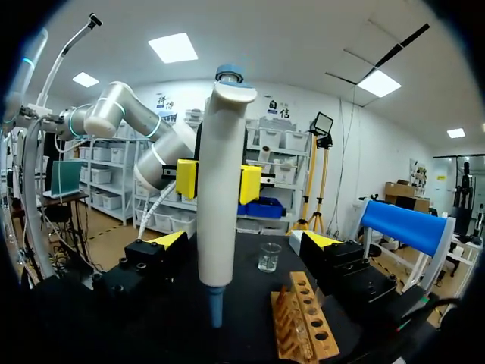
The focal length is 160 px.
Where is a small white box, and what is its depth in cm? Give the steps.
Position in the image: (270, 136)
Edges: (260, 137), (280, 140)
Size in the image = √((280 − 260)² + (140 − 137)²) = 20 px
Real size ≈ 24.4 cm
Depth = focal length × real size / size in the image = 160 × 24.4 / 20 = 195.2 cm
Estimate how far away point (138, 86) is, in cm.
239.4
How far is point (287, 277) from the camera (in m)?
0.407
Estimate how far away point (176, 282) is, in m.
0.320
